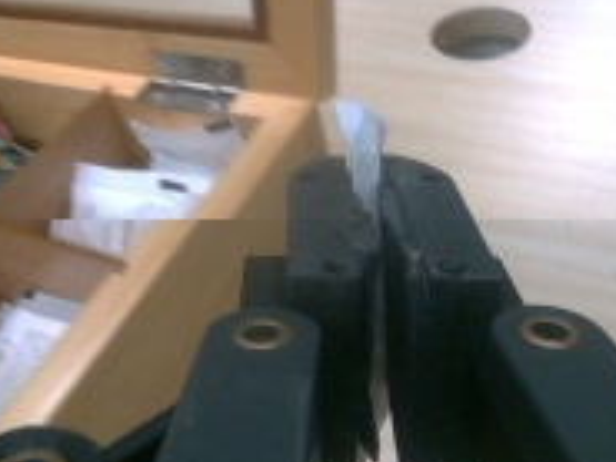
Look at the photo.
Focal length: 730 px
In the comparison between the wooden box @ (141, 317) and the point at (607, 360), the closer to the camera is the point at (607, 360).
